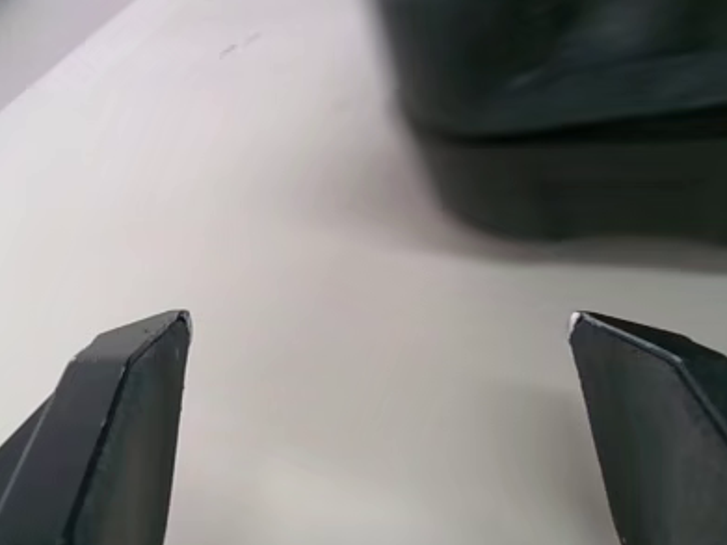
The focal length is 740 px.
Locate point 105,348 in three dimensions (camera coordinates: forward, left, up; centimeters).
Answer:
(7.9, 2.8, -0.8)

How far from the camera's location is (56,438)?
0.065 m

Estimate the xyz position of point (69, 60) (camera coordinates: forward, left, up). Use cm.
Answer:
(34.5, 13.9, 10.0)

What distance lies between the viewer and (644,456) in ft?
0.272

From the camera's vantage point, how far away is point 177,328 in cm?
9.8

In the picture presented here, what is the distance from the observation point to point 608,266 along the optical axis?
0.438ft

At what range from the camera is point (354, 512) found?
0.108m

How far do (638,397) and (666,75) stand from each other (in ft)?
0.188

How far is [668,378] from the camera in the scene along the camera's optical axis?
0.255ft

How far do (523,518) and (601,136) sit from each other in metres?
0.063

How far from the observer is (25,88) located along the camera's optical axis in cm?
33.7

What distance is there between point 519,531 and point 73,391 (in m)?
0.061

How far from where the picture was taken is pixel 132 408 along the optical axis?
7.2 centimetres

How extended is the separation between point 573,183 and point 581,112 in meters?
0.014

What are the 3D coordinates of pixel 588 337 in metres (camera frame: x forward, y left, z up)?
(0.101, -0.030, -0.009)

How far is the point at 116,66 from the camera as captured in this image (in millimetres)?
310
